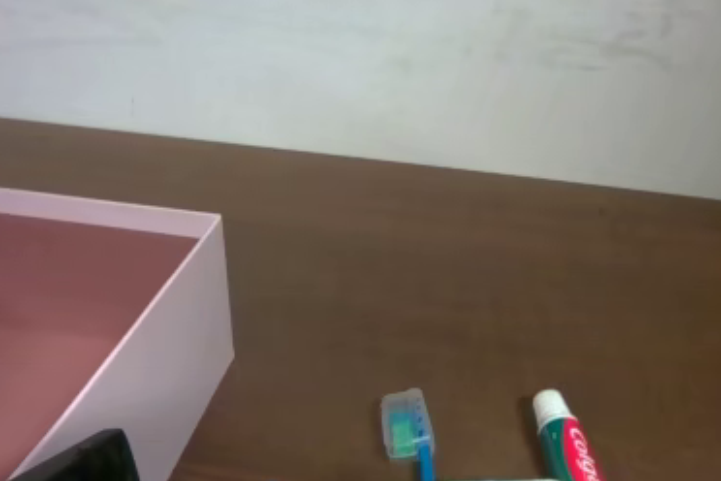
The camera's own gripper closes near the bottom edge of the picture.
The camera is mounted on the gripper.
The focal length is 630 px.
So is the red-and-green toothpaste tube left of the fingers, or right of them?
Answer:
Right.
Going 3 inches along the direction the fingers point: short of the red-and-green toothpaste tube still? Write 1 for yes and 0 for no.
Answer:
1
